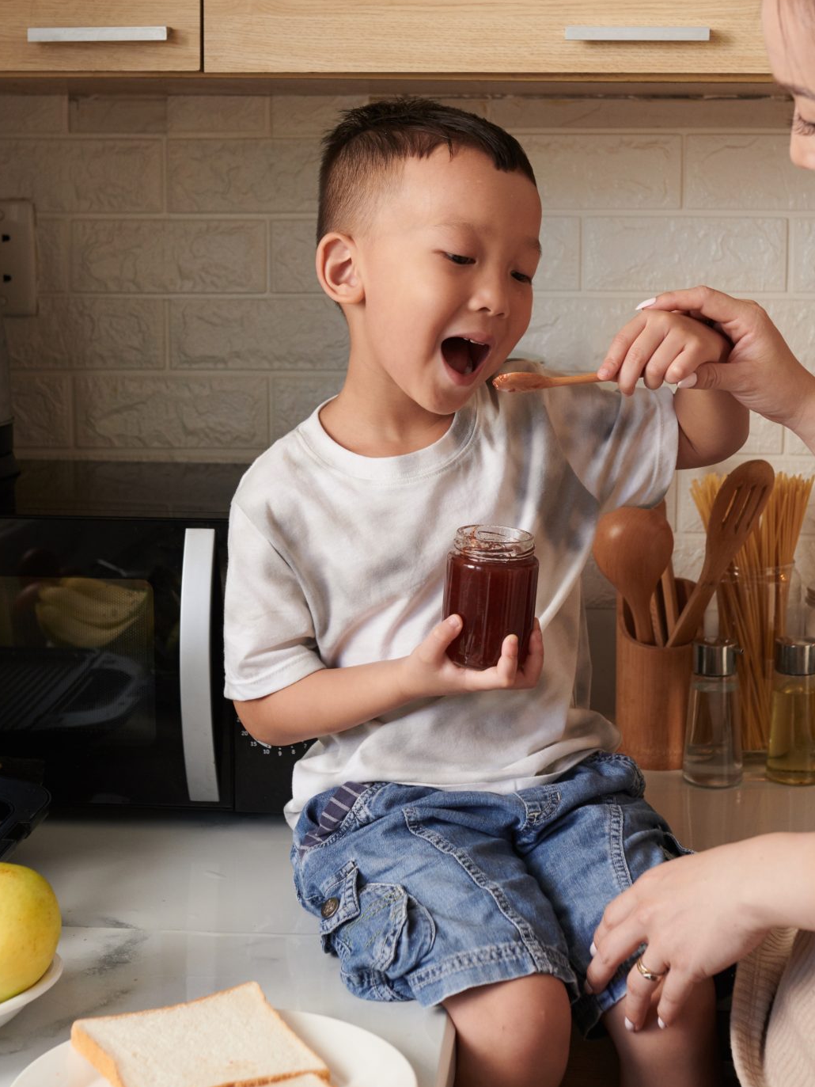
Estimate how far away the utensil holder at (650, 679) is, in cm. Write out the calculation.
Edge pixels: (624, 608), (624, 753)
Real size across the line of sight ≈ 15.7 cm
Size in pixels = 753 - 608 = 145 px
Focal length ≈ 1630 px
Depth = focal length * real size / size in pixels = 1630 * 15.7 / 145 = 176.5 cm
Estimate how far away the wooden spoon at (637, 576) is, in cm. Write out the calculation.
Edge pixels: (645, 508), (635, 639)
Real size across the line of sight ≈ 13.1 cm
Size in pixels = sqrt((645 - 635)^2 + (639 - 508)^2) = 131 px
Depth = focal length * real size / size in pixels = 1630 * 13.1 / 131 = 163.0 cm
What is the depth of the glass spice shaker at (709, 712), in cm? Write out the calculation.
Edge pixels: (712, 639), (711, 788)
Real size across the line of sight ≈ 15.7 cm
Size in pixels = sqrt((712 - 711)^2 + (788 - 639)^2) = 149 px
Depth = focal length * real size / size in pixels = 1630 * 15.7 / 149 = 171.8 cm
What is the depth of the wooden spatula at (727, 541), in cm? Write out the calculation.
Edge pixels: (760, 459), (670, 645)
Real size across the line of sight ≈ 21.2 cm
Size in pixels = sqrt((760 - 670)^2 + (645 - 459)^2) = 207 px
Depth = focal length * real size / size in pixels = 1630 * 21.2 / 207 = 166.9 cm
